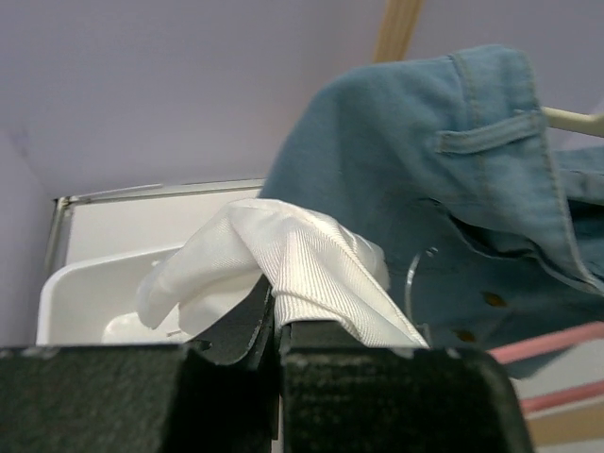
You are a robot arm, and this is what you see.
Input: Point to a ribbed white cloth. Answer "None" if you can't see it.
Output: (303, 275)
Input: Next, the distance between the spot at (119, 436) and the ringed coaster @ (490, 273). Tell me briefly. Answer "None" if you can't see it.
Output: None
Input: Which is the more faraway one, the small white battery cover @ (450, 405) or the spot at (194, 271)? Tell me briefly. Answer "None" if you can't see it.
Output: None
